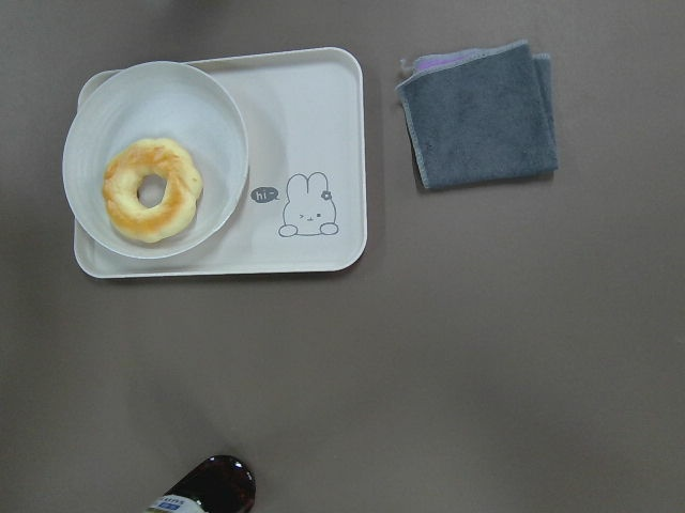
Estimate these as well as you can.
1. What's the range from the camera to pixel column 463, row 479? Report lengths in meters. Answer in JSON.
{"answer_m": 0.443}
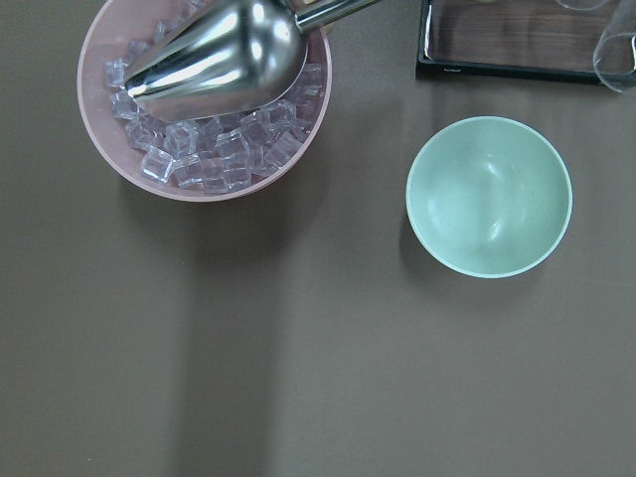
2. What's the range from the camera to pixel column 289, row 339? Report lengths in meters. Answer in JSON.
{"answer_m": 0.431}
